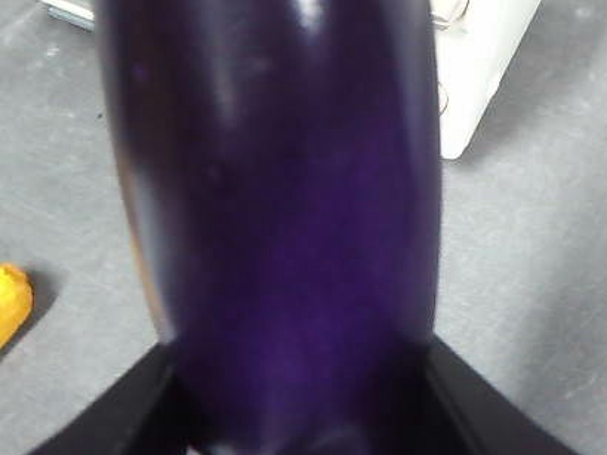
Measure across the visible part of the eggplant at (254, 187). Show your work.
Physical size ≈ 4.1 cm
Edge pixels: (124, 200), (439, 169)
Size in the image = √((439 − 124)² + (200 − 169)²) = 317 px
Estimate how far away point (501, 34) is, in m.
0.340
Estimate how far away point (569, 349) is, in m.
0.380
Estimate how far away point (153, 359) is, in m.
0.103
